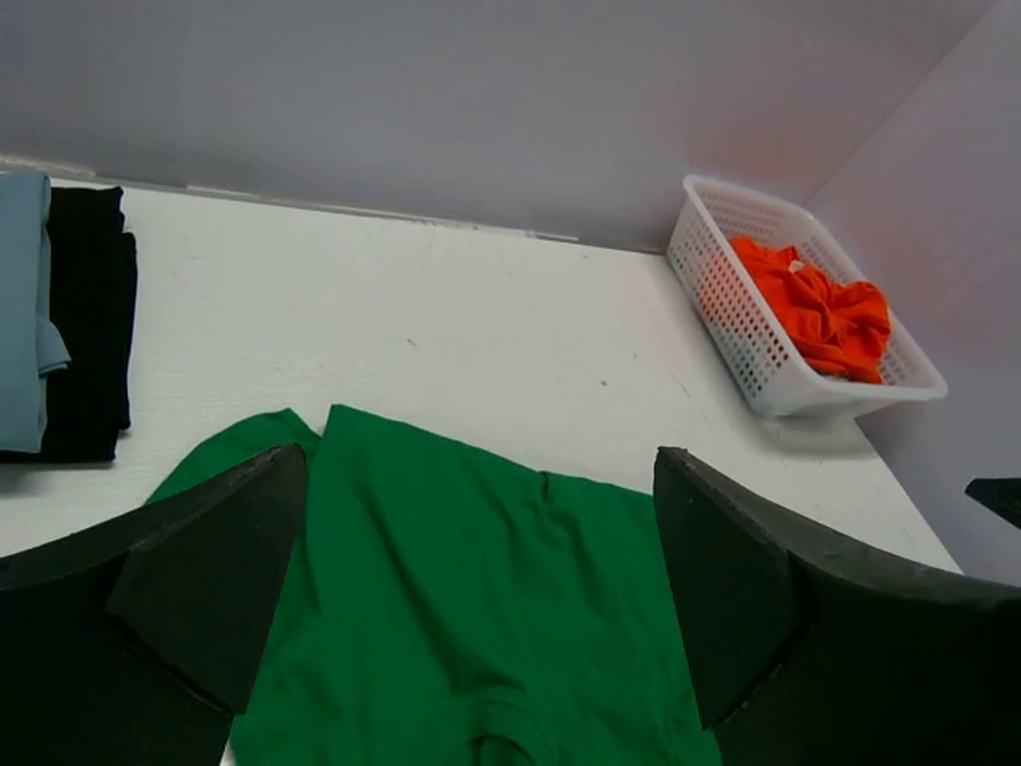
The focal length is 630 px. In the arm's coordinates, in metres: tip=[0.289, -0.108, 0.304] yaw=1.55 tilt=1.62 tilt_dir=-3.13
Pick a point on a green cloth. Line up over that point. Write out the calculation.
Green cloth: pixel (476, 607)
Where the gripper would land: (276, 739)
Offset right in the image ≈ 0.110 m
Offset up in the image ≈ 0.092 m
Image right, in the arm's axes = (cos(yaw), sin(yaw)) = (cos(1.55), sin(1.55)) = (0.021, 1.000)
Image up, in the arm's axes = (-sin(yaw), cos(yaw)) = (-1.000, 0.021)
Move = offset right × image right + offset up × image up = 0.110 × (0.021, 1.000) + 0.092 × (-1.000, 0.021) = (-0.090, 0.112) m
Target = tip + move = (0.289, -0.108) + (-0.090, 0.112) = (0.199, 0.004) m
Length of the move = √((-0.090)² + 0.112²) = 0.144 m
Lined up already (within 0.02 m)? 0.144 ≥ 0.02, so no
